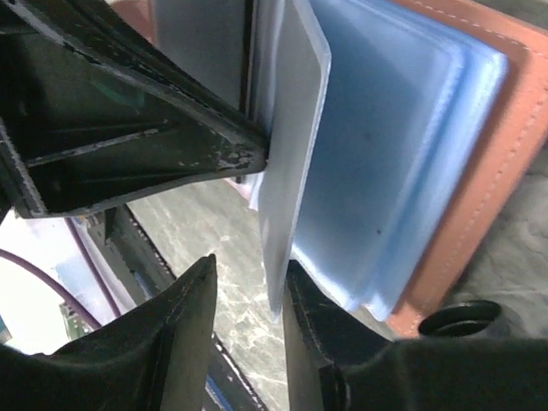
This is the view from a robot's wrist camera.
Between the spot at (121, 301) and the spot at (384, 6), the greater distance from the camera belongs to the spot at (121, 301).
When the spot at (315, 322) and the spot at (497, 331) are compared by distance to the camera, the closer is the spot at (315, 322).
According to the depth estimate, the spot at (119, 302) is 0.481 metres from the camera.
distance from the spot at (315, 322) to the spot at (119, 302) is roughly 0.441 metres
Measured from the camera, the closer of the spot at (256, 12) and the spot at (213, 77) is the spot at (256, 12).
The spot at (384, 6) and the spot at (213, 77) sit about 0.077 metres from each other.
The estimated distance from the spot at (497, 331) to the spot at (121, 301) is 0.432 metres.
